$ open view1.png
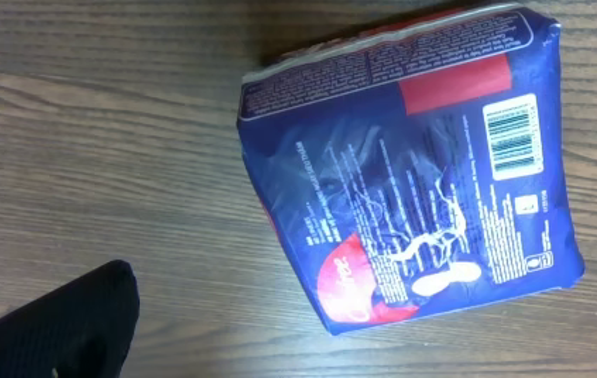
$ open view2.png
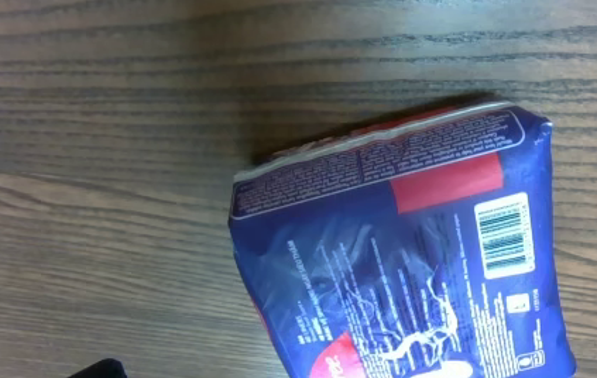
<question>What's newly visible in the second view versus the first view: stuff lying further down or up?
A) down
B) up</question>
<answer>B</answer>
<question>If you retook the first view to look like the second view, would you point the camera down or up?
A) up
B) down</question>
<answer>A</answer>
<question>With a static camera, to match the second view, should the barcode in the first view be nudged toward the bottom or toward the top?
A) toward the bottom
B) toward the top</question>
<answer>A</answer>
